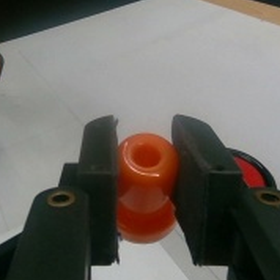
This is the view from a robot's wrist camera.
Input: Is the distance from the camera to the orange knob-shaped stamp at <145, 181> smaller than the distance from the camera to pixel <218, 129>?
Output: Yes.
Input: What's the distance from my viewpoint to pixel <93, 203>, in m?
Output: 0.075 m.
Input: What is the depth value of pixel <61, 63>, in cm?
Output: 41.4 cm.
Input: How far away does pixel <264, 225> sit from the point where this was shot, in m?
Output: 0.064 m.
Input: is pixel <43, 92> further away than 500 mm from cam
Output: No.
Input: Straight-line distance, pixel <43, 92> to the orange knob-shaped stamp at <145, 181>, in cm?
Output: 30.1 cm.
